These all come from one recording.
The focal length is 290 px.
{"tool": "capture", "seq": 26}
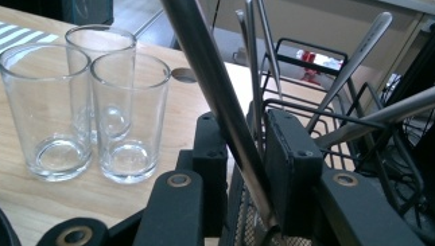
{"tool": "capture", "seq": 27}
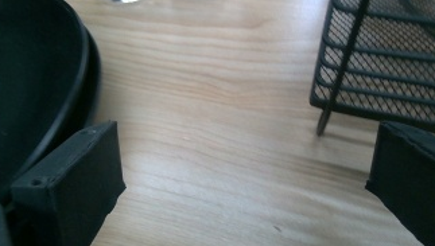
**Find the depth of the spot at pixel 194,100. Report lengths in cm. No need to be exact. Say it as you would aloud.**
seventeen centimetres

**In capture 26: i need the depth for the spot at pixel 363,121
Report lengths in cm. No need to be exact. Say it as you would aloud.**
seventeen centimetres

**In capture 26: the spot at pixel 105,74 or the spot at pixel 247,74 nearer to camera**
the spot at pixel 105,74

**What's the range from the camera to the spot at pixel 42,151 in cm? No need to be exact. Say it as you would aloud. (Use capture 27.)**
ten centimetres

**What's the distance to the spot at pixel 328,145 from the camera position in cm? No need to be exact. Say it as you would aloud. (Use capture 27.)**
fourteen centimetres

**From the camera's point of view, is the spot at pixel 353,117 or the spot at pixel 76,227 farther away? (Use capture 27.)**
the spot at pixel 353,117

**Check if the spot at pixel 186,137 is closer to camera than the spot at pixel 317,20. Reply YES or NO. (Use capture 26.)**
YES

